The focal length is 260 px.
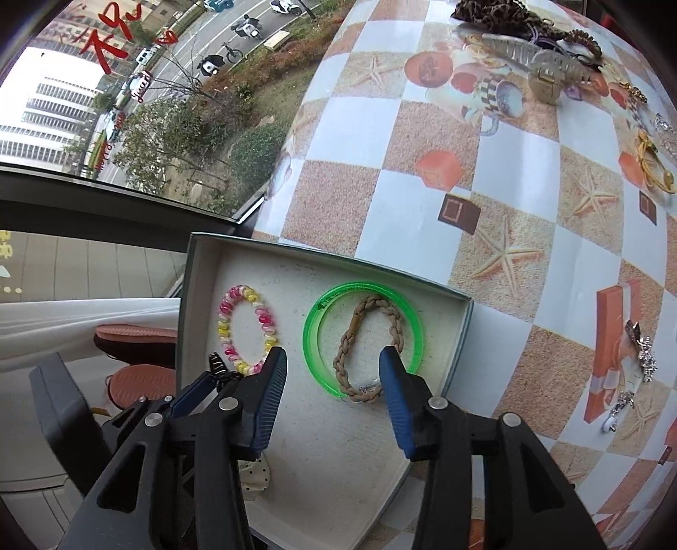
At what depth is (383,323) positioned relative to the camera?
0.16 m

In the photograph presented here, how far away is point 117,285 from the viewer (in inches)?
91.41

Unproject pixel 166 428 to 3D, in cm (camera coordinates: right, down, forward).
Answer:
(-5.4, 4.6, 6.4)

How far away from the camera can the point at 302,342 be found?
0.17 meters

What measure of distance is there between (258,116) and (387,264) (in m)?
2.07

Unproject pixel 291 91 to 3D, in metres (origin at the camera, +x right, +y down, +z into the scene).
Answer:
(-0.297, -1.470, 1.514)

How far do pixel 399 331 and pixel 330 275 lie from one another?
0.06 metres

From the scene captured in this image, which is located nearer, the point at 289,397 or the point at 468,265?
the point at 468,265

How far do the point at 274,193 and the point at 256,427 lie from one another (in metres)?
0.18

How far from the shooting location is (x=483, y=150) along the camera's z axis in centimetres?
13.5

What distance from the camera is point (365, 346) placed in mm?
165

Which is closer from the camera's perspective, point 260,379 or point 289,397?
point 260,379

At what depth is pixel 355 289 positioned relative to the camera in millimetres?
161

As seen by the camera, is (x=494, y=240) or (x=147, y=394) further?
(x=147, y=394)

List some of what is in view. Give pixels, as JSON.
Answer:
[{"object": "green bangle", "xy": [321, 334]}]

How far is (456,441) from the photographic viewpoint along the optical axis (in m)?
0.06

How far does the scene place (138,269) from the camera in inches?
104.13
